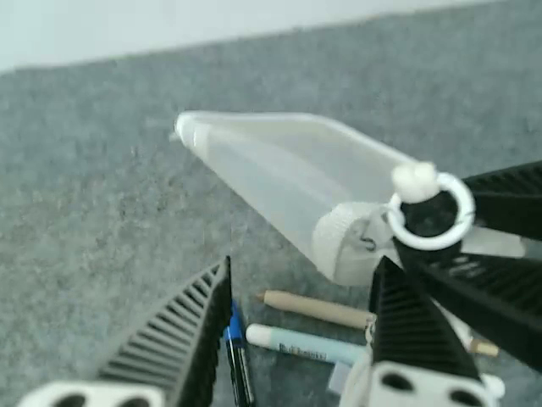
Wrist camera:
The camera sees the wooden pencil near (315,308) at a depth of 22.1 cm.
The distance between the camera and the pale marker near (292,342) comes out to 21.2 cm.
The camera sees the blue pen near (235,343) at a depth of 21.3 cm.
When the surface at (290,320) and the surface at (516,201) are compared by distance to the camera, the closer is the surface at (516,201).
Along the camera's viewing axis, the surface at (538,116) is 30.3 cm out.
